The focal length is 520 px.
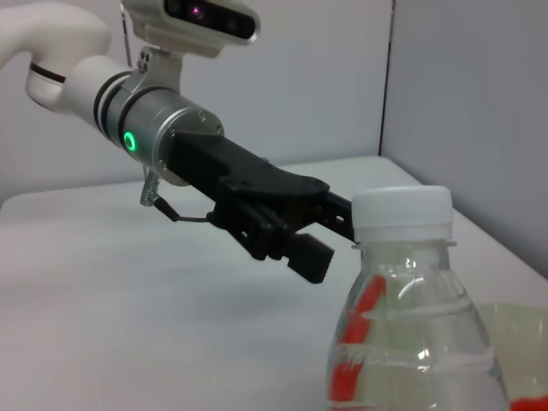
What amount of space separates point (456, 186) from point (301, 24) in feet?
1.073

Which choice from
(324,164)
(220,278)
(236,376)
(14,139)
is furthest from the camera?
(324,164)

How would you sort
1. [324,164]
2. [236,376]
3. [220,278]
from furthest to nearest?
[324,164], [220,278], [236,376]

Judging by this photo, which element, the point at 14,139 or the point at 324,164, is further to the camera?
the point at 324,164

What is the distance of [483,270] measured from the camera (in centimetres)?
59.3

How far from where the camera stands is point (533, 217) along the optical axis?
61.1 cm

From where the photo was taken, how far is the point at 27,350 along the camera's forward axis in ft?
1.528

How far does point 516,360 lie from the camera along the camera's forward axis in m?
0.431

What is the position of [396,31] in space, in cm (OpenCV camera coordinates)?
(18.1, -27.3, 81.3)

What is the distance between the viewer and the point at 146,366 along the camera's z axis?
0.451 meters

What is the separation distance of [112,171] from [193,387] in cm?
44.4

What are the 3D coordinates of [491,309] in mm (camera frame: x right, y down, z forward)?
(177, 86, 437)

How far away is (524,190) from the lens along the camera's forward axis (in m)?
0.617

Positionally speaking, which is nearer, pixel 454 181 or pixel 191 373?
pixel 191 373

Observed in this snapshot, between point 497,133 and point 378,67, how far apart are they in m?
0.262

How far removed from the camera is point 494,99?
2.098 ft

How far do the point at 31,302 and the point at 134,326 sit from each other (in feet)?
0.384

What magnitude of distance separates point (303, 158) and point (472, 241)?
12.83 inches

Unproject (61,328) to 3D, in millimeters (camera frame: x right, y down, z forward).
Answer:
(-206, 115, 493)

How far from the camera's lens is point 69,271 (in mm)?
579

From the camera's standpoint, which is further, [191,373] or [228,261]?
[228,261]

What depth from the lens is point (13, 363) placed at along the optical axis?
451 mm

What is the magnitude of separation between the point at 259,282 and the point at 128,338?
0.487 ft
